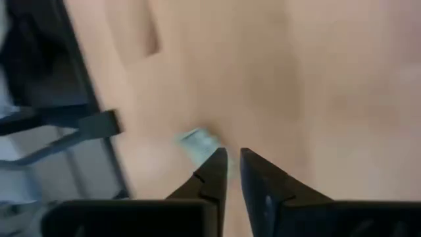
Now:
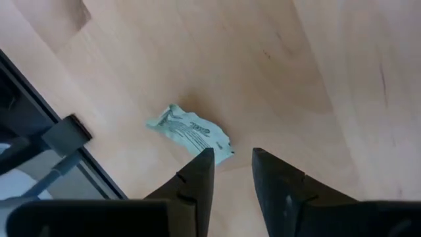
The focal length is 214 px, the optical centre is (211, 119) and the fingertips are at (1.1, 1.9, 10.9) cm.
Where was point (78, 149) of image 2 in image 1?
[105, 138]
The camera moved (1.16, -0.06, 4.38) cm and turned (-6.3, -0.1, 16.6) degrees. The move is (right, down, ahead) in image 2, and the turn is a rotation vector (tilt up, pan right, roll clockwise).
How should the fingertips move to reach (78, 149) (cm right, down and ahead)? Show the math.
Same point in image 1: (105, 138)
Lens distortion: small
Without the rotation = (105, 138) rotated by (6.3, 0.1, -16.6) degrees = (113, 144)
Parallax in x = 113 - 78 = 35 px
Pixels from centre = 113 - 211 = -98 px
Depth = (focal length * move right - pixels from centre * move ahead) / parallax = (214 * 1.16 - (-98) * 4.38) / 35 = (248.24 - (-429.24)) / 35 = 677.48 / 35 = 19.4 cm
Right of the camera ~ -12.3 cm
Down from the camera ~ 2.7 cm
From the fingertips = (right, down, depth) - fingertips = (-12.3, 2.7, 19.4) - (1.1, 1.9, 10.9) = (-13.4, 0.8, 8.5) cm
Is that point where the fingertips would close? no
